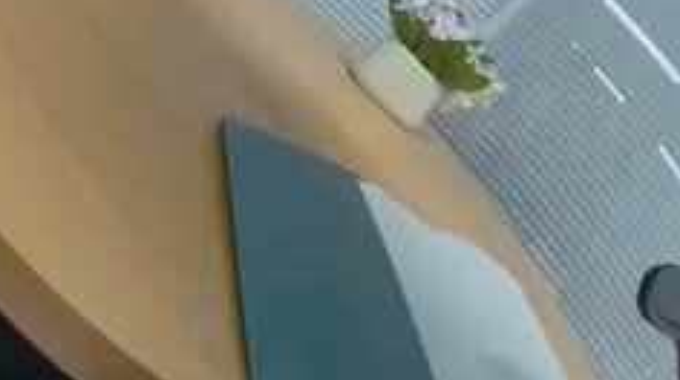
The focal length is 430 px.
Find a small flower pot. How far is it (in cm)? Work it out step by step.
Position in the image: (396, 82)
Edge pixels: (370, 55), (427, 112)
Apparent size = √((427 − 370)² + (112 − 55)²) = 81 px
Real size ≈ 10.8 cm
Distance from the camera = focal length × real size ÷ apparent size = 430 × 10.8 ÷ 81 = 57.3 cm
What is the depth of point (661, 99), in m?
0.79
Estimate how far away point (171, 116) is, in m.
0.16
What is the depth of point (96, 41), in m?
0.16
